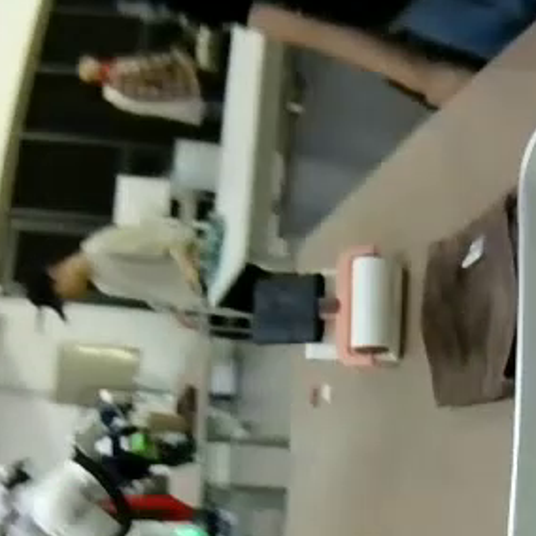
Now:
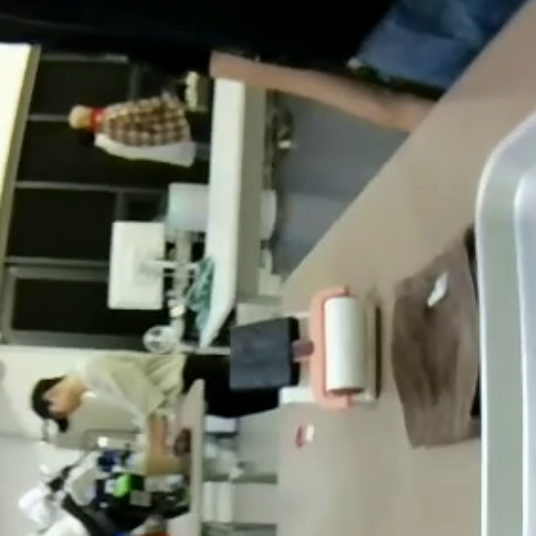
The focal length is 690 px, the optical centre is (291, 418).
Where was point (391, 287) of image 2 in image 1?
[424, 248]
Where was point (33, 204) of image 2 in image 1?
[38, 156]
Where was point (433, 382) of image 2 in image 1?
[463, 343]
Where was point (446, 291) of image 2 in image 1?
[482, 255]
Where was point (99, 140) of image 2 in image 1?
[107, 94]
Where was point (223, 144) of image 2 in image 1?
[239, 102]
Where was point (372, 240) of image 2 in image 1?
[402, 203]
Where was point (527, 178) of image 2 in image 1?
out of view
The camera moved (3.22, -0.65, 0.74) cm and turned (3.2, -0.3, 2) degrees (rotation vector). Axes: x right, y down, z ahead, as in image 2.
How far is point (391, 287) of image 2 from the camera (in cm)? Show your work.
Same point in image 1: (424, 248)
Lens distortion: too large to triangulate
Estimated depth ≈ 73.7 cm
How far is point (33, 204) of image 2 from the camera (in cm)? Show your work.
Same point in image 1: (38, 156)
Lens distortion: too large to triangulate
Estimated depth ≈ 581.1 cm
